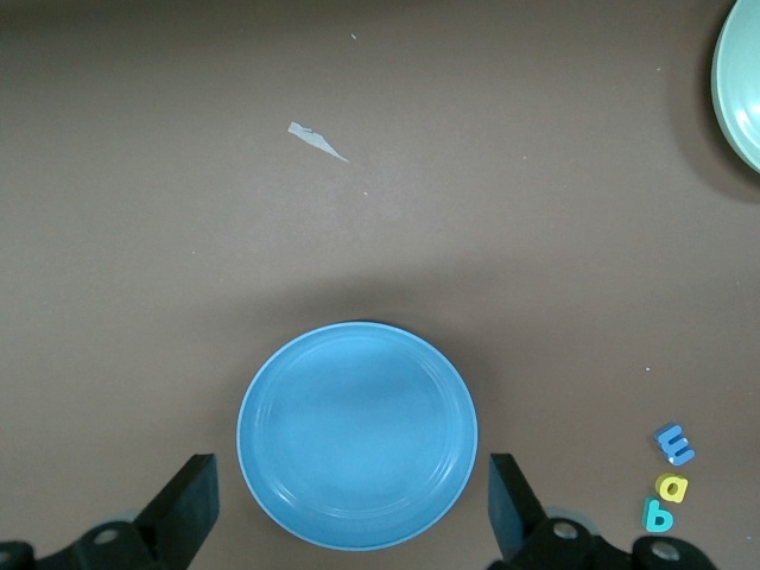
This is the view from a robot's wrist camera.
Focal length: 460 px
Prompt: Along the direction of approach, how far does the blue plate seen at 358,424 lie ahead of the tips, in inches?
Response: 8.9 inches

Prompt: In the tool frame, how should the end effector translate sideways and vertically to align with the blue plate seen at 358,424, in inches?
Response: left: 0.5 inches, down: 2.9 inches

